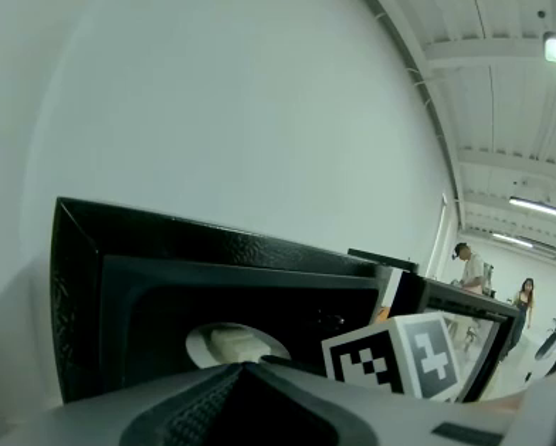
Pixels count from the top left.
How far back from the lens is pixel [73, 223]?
About 6.0 centimetres.
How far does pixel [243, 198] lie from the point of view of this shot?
That's 67.5 centimetres.
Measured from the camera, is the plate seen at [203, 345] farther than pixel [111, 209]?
yes
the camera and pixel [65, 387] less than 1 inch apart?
no
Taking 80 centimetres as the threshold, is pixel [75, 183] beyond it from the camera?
no
